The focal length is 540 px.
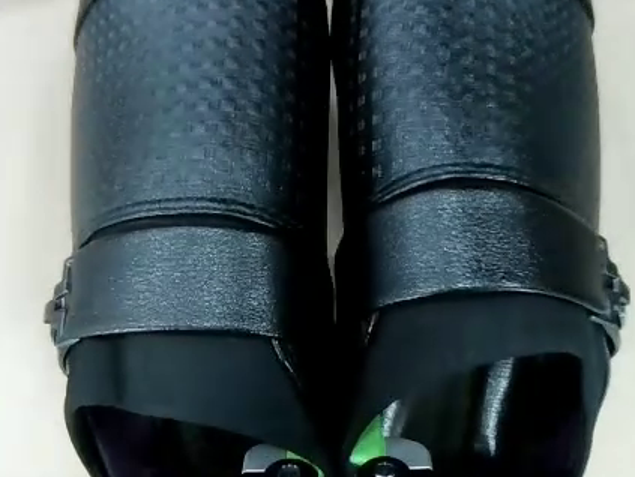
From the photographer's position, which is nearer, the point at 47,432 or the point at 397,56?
the point at 397,56

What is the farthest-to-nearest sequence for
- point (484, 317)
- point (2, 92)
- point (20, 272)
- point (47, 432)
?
point (47, 432)
point (20, 272)
point (2, 92)
point (484, 317)

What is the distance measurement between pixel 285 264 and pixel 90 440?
0.208ft

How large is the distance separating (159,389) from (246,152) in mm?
55

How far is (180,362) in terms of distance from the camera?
105mm

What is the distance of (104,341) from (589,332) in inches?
4.16

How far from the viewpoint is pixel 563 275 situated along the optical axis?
10.9 centimetres

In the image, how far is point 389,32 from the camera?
12.6cm

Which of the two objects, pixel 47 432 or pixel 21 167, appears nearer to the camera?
pixel 21 167

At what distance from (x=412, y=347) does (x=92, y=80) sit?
0.102 metres

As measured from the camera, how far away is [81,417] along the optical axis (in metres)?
0.114

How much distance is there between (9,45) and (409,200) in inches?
9.26

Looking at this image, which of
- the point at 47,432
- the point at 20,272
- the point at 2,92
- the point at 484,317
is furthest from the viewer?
the point at 47,432

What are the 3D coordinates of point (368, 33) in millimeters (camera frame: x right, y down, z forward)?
(12, -51, 130)

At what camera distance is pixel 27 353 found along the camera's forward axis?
277 millimetres

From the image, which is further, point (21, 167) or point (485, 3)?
point (21, 167)

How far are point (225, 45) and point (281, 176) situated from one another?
0.034 meters

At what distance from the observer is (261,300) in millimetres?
113

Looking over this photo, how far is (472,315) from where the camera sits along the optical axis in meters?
0.107

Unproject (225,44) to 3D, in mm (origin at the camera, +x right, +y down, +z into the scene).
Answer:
(-22, -46, 122)

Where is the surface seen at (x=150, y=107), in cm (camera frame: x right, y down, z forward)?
(-3.9, -3.1, 12.1)

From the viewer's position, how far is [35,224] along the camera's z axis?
0.260 meters

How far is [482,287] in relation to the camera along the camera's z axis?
108 millimetres
